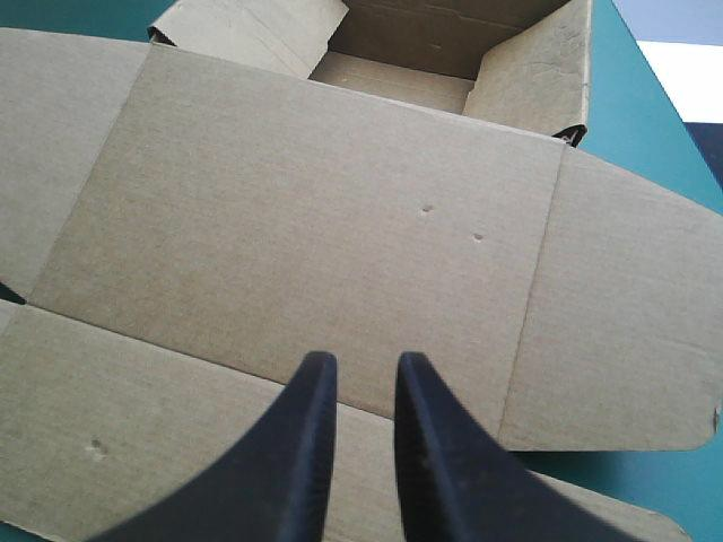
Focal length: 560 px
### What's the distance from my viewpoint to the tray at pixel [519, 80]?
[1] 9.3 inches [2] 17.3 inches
2

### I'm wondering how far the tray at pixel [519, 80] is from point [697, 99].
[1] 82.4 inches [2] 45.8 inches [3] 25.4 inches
3

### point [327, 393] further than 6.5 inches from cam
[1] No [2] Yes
1

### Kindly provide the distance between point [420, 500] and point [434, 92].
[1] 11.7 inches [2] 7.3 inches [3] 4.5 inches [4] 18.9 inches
4

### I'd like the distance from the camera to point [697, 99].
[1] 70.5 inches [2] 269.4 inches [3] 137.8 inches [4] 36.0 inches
4

